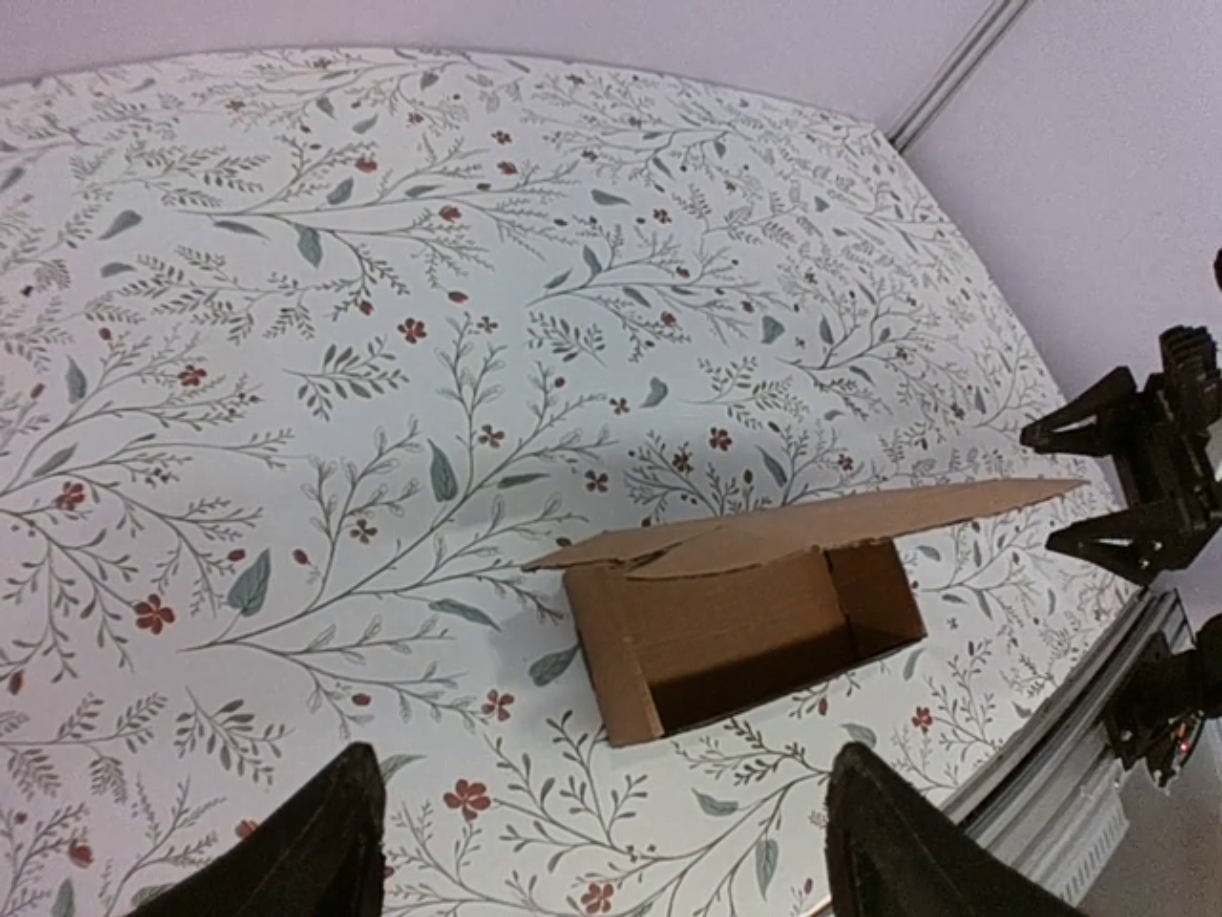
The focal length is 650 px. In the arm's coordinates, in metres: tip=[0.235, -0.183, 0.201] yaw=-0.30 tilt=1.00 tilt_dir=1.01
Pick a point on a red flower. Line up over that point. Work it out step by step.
Red flower: at (468, 797)
Spot straight below the gripper: (434, 780)
Error right in the image ≈ 0.016 m
Error up in the image ≈ -0.007 m
Image right, in the arm's axes = (cos(yaw), sin(yaw)) = (cos(-0.30), sin(-0.30)) = (0.955, -0.296)
Image up, in the arm's axes = (-sin(yaw), cos(yaw)) = (0.296, 0.955)
Move = error right · image right + error up · image up = 0.016 · (0.955, -0.296) + (-0.007) · (0.296, 0.955) = (0.013, -0.011) m
New position = tip + move = (0.235, -0.183) + (0.013, -0.011) = (0.248, -0.194) m
Distance to move = √(0.013² + (-0.011)²) = 0.017 m
Lined up already (within 0.02 m)? 0.017 < 0.02, so yes
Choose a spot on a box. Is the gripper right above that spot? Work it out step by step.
Box: at (711, 619)
Spot straight below the gripper: (434, 780)
Error right in the image ≈ 0.141 m
Error up in the image ≈ 0.090 m
Image right, in the arm's axes = (cos(yaw), sin(yaw)) = (cos(-0.30), sin(-0.30)) = (0.955, -0.296)
Image up, in the arm's axes = (-sin(yaw), cos(yaw)) = (0.296, 0.955)
Move = error right · image right + error up · image up = 0.141 · (0.955, -0.296) + 0.090 · (0.296, 0.955) = (0.161, 0.044) m
New position = tip + move = (0.235, -0.183) + (0.161, 0.044) = (0.396, -0.139) m
Distance to move = √(0.161² + 0.044²) = 0.167 m
Lined up (within 0.02 m)? 0.167 ≥ 0.02, so no
